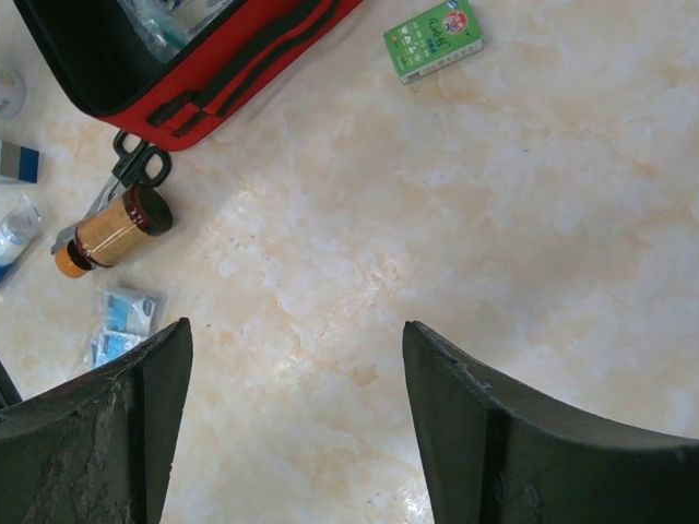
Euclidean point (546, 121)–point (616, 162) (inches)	1.9
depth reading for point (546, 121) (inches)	12.4
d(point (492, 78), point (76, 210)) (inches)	14.3
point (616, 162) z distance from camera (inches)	12.0
